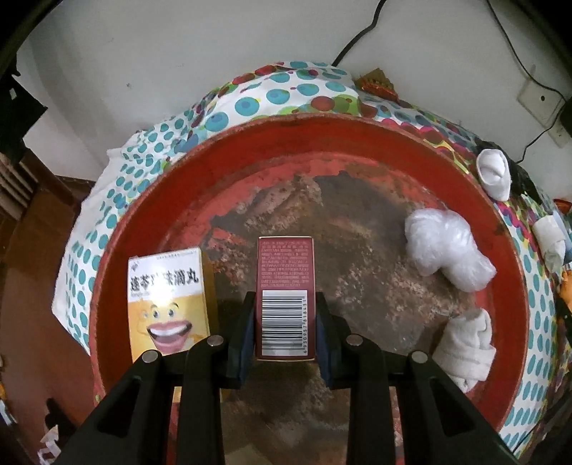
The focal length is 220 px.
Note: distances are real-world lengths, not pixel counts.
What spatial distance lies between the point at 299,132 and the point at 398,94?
223mm

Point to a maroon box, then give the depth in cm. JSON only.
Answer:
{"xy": [285, 286], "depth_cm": 10.4}

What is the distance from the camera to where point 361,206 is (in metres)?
0.164

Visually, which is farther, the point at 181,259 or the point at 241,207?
the point at 241,207

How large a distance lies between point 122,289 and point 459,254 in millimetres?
223

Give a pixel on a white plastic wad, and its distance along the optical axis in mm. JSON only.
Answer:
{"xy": [447, 247], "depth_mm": 117}

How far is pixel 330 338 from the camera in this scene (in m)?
0.076

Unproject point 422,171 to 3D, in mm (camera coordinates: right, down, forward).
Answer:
(126, -66, 166)

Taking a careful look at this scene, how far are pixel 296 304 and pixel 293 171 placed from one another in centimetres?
11.6

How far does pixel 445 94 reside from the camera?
205mm

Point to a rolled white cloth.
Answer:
(468, 343)

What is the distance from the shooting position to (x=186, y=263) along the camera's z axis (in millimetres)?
112

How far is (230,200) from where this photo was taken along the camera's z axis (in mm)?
164

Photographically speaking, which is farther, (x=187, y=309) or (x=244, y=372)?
(x=187, y=309)

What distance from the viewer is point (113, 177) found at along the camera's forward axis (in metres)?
0.368

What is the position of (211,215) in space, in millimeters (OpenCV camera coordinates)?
(-55, -21, 159)

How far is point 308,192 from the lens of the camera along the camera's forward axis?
168 mm

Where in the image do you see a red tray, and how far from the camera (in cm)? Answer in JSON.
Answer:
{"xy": [358, 132], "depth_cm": 16.5}

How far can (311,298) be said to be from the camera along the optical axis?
0.335 ft

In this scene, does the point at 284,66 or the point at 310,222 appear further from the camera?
the point at 284,66

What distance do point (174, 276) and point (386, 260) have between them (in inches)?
5.46
